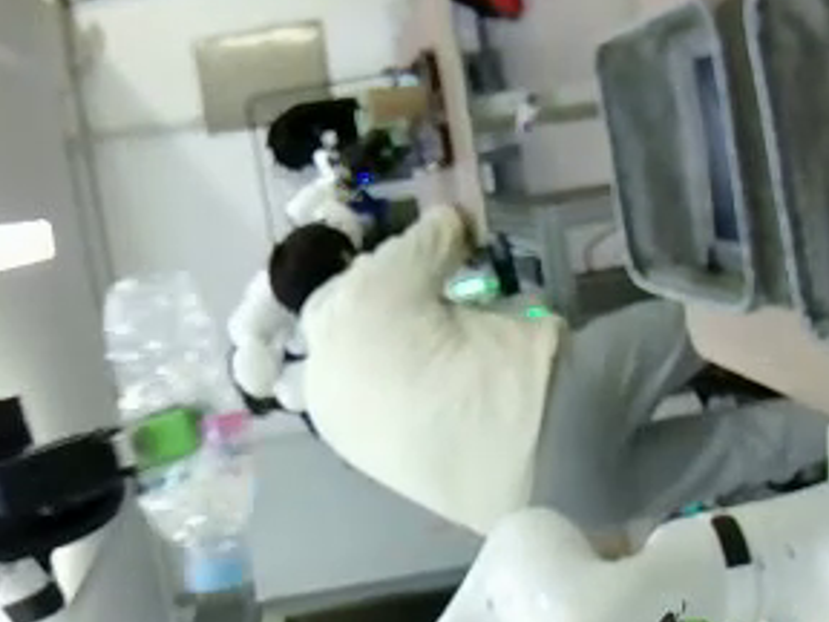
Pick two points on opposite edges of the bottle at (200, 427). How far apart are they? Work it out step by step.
Actual size ~ 6.0 cm
Opposite edges: (130, 444), (245, 418)
Size in pixels = sqrt((245 - 130)**2 + (444 - 418)**2) = 118 px
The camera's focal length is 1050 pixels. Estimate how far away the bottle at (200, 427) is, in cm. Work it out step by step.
Depth = focal length * actual size / size in pixels = 1050 * 6.0 / 118 = 53.4 cm
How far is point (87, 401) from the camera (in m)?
5.145
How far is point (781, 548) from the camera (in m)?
0.863
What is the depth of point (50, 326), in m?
4.788
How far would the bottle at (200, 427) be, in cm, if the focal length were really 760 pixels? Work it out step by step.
Depth = focal length * actual size / size in pixels = 760 * 6.0 / 118 = 38.6 cm
